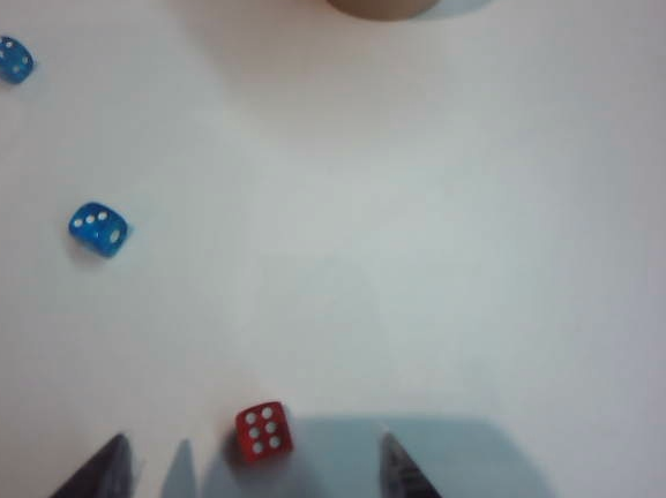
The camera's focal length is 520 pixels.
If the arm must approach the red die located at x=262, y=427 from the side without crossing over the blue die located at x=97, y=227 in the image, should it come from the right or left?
right
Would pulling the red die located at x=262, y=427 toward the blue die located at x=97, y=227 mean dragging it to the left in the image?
yes
